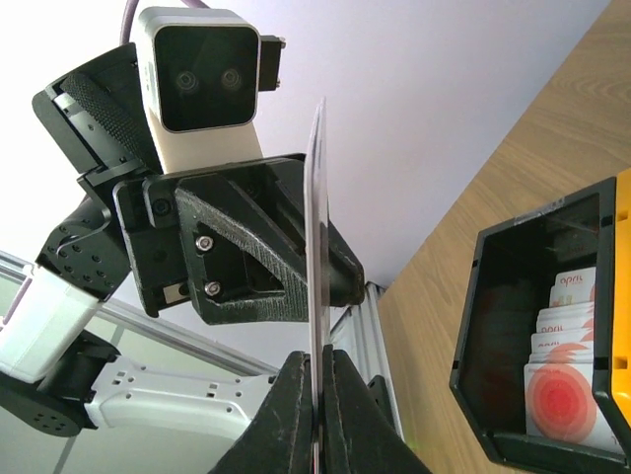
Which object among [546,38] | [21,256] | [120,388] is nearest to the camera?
[120,388]

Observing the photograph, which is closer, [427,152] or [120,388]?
[120,388]

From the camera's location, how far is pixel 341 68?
546 millimetres

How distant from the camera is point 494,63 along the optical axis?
53.4 cm

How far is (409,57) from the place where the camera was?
1.758 feet

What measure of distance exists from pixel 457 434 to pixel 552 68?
49.6 centimetres

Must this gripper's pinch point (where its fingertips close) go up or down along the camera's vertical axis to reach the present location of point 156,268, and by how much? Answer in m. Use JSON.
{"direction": "up", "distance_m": 0.019}

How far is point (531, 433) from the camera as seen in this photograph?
0.283m

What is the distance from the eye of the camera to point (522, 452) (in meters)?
0.261

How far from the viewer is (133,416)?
0.404 meters

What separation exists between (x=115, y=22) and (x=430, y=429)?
2.050 ft

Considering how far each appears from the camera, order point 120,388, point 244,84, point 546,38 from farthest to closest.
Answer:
point 546,38
point 120,388
point 244,84

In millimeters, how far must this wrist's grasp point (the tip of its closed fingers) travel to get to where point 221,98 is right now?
120

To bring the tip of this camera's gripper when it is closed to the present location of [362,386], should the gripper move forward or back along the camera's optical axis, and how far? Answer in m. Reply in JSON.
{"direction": "back", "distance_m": 0.024}

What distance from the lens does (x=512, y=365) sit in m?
0.304

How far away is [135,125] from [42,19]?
44.5 cm

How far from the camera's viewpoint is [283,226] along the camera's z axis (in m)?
0.163

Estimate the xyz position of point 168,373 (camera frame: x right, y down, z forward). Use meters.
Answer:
(-0.165, 0.149, 0.424)

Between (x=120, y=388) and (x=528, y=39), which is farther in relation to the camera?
(x=528, y=39)

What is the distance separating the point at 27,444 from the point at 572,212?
1.087 meters

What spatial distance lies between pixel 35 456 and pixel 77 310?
810mm

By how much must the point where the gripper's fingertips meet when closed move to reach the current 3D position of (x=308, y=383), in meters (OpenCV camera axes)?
(-0.002, -0.004, -0.019)

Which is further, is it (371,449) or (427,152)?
(427,152)

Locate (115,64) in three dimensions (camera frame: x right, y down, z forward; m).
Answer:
(-0.106, -0.092, 0.202)

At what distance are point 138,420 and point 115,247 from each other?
0.827 feet

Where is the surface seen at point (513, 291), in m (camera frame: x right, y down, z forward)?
(0.168, 0.045, 0.328)

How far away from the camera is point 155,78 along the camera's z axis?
0.144 metres
